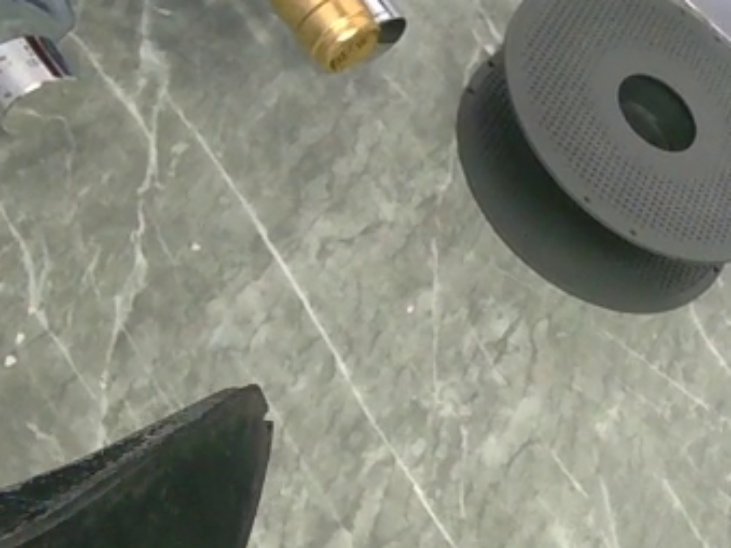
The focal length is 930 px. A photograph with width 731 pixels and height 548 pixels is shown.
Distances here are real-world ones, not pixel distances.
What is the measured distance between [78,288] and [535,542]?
238mm

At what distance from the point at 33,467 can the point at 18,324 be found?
0.202 ft

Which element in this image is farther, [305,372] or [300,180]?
[300,180]

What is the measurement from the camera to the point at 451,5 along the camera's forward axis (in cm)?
60.1

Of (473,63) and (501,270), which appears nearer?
(501,270)

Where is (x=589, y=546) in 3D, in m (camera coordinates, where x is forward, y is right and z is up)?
(0.452, 0.112, -0.137)

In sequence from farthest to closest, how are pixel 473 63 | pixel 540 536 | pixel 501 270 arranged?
pixel 473 63
pixel 501 270
pixel 540 536

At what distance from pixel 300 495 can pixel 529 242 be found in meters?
0.20

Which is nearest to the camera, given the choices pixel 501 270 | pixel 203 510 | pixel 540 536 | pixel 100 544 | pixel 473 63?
pixel 100 544

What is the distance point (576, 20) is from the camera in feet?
1.75

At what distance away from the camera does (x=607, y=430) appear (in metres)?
0.49

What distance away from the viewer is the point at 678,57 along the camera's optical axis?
1.814 ft

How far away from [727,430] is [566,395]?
0.11 meters

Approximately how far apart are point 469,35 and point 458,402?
251 millimetres

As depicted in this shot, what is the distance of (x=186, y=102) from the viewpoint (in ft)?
1.64

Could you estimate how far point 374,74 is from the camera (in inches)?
21.72

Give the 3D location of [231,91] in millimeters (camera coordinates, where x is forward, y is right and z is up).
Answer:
(513, -66, 94)

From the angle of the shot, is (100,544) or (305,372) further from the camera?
(305,372)

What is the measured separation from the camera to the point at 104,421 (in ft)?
1.36

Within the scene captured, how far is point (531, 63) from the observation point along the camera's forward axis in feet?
1.65

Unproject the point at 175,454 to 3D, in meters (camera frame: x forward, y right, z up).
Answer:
(0.122, -0.023, -0.022)

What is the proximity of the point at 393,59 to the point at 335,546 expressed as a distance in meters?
0.29

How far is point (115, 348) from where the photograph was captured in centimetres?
42.9
